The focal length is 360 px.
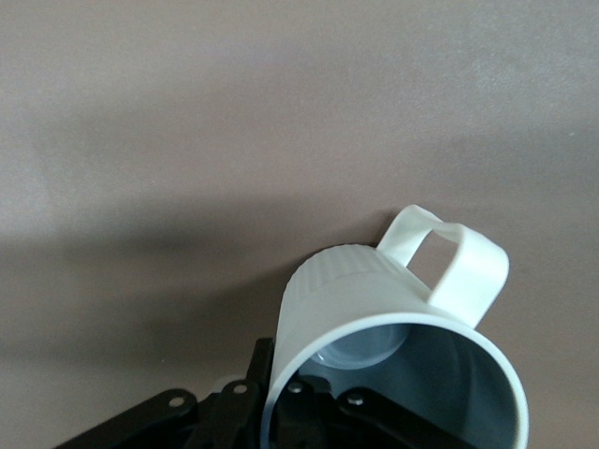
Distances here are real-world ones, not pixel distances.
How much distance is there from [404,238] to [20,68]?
0.705ft

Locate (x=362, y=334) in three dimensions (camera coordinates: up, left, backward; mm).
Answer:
(-58, -33, -194)

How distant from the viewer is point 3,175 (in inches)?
7.87

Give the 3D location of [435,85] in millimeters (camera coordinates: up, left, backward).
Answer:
(68, -65, -174)

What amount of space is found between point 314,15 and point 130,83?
0.326ft

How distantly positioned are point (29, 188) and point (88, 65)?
3.02 inches

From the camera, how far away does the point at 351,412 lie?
104 millimetres

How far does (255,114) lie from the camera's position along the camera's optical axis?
0.185 metres

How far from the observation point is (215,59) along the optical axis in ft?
0.593

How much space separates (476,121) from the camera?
176 mm

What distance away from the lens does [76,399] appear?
22.7 centimetres

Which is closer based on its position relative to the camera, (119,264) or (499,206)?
(499,206)

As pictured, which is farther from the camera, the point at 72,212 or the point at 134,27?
the point at 72,212

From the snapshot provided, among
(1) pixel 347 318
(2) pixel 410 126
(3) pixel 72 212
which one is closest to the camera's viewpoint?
(1) pixel 347 318

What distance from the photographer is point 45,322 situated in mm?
217

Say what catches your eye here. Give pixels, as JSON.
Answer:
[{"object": "cup", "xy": [393, 327]}]

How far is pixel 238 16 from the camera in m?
0.176

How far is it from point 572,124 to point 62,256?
0.913 ft
